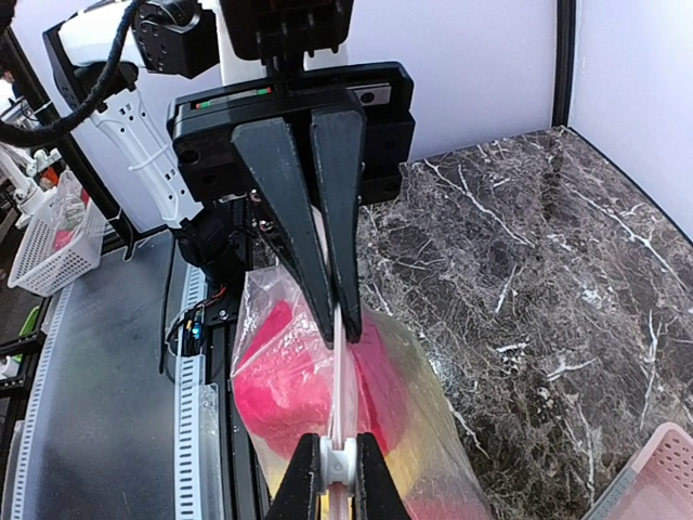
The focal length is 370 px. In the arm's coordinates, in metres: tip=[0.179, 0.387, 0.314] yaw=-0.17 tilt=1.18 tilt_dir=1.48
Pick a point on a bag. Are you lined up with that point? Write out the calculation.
Bag: pixel (283, 371)
Where the gripper would land if it went straight down: (337, 449)
Offset right in the image ≈ -0.023 m
Offset up in the image ≈ 0.033 m
Image right, in the arm's axes = (cos(yaw), sin(yaw)) = (cos(-0.17), sin(-0.17)) = (0.986, -0.169)
Image up, in the arm's axes = (-sin(yaw), cos(yaw)) = (0.169, 0.986)
Move = offset right × image right + offset up × image up = -0.023 × (0.986, -0.169) + 0.033 × (0.169, 0.986) = (-0.017, 0.036) m
New position = tip + move = (0.179, 0.387) + (-0.017, 0.036) = (0.162, 0.423) m
Length of the move = √((-0.017)² + 0.036²) = 0.040 m
Lined up (within 0.02 m)? 0.040 ≥ 0.02, so no
